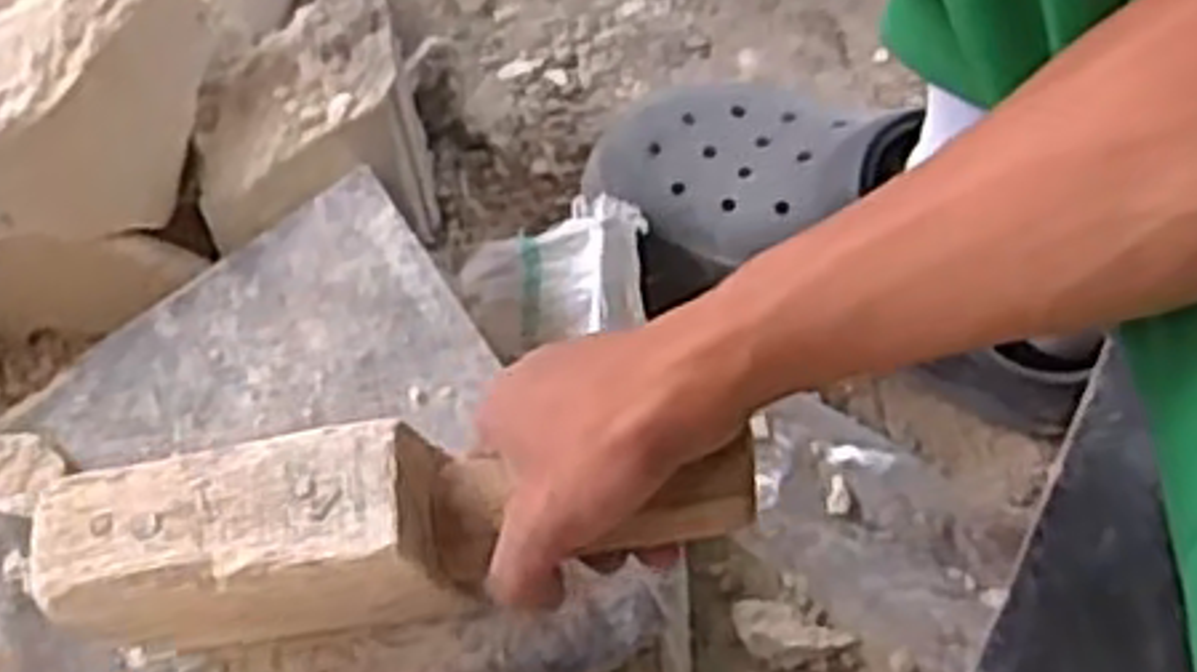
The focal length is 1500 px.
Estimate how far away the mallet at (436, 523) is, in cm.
52.9
